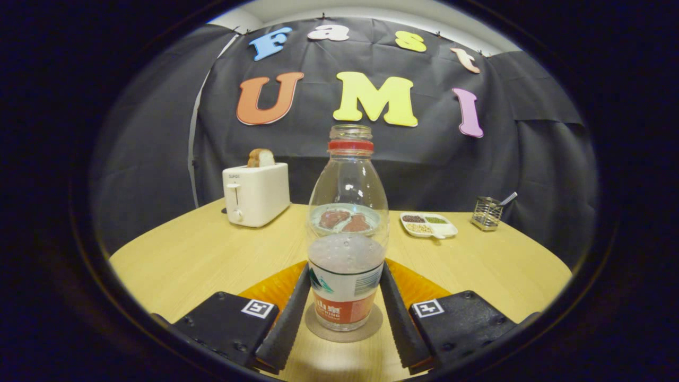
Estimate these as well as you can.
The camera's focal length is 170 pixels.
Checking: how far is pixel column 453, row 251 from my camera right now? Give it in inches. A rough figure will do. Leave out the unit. 12
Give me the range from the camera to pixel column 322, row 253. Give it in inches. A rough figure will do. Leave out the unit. 4
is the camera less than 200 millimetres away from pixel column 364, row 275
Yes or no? yes
